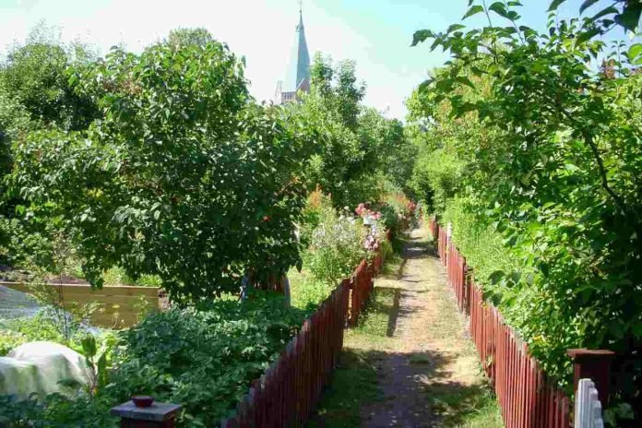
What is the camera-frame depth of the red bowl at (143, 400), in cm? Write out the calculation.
Edges: (131, 400), (153, 400)
Actual size across the line of sight ≈ 9.8 cm
Size in pixels = 153 − 131 = 22 px
Focal length ≈ 650 px
Distance = focal length × actual size ÷ size in pixels = 650 × 9.8 ÷ 22 = 289.5 cm
